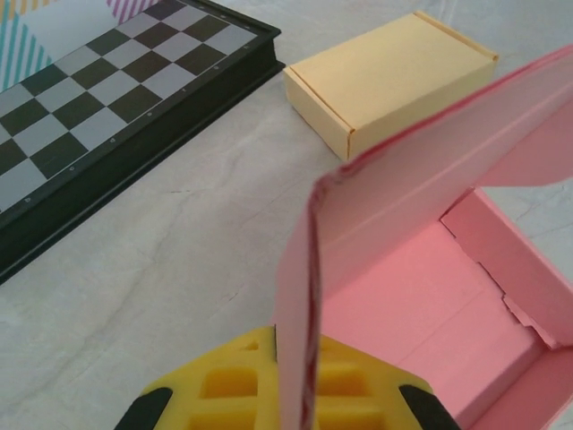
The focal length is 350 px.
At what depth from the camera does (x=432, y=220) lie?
220 mm

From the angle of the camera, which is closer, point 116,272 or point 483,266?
point 483,266

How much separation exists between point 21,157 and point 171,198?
5.26 inches

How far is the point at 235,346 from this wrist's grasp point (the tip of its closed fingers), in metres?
0.02

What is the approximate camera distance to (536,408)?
0.17 m

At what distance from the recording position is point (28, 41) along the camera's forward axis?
0.39 m

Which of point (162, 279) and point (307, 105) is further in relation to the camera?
point (307, 105)

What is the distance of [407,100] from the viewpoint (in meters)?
0.28

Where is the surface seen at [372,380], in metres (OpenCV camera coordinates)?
(0.017, 0.030, 0.064)

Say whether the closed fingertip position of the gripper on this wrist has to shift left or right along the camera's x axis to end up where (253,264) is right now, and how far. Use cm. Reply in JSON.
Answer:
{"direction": "left", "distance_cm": 2.1}

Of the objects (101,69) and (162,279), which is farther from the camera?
(101,69)

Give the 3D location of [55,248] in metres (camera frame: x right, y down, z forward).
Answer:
(-0.191, 0.027, 0.294)

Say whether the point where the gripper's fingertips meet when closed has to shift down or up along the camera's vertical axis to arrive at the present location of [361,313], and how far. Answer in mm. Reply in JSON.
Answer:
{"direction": "down", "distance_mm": 23}

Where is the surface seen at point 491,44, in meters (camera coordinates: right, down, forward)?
(0.222, -0.181, 0.366)

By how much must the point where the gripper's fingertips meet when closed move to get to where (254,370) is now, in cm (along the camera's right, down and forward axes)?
(-0.6, -0.5, -2.4)

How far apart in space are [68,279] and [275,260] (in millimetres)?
166

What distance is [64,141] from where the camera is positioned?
1.005 ft

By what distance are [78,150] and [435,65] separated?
31.2cm

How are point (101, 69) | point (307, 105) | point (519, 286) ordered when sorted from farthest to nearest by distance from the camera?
1. point (101, 69)
2. point (307, 105)
3. point (519, 286)

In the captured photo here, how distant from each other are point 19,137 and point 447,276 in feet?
1.23

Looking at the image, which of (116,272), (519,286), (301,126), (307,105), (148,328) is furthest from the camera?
(301,126)

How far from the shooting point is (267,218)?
0.933 feet

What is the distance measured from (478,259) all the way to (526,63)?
0.25 meters

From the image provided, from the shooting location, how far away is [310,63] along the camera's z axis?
12.45 inches

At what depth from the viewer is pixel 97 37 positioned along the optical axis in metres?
0.42

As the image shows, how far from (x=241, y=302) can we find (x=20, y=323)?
0.17 metres

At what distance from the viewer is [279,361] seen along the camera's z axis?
0.07 m
